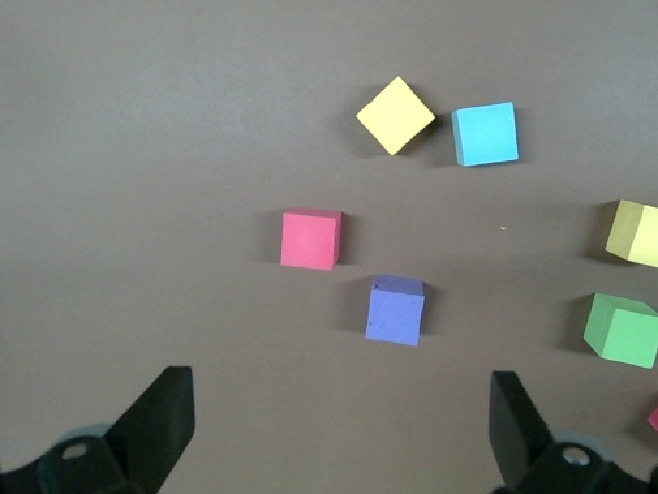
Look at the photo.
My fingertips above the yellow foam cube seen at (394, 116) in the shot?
no
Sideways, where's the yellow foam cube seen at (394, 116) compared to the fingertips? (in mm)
31mm right
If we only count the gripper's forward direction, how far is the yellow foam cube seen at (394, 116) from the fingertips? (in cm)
approx. 39.1cm
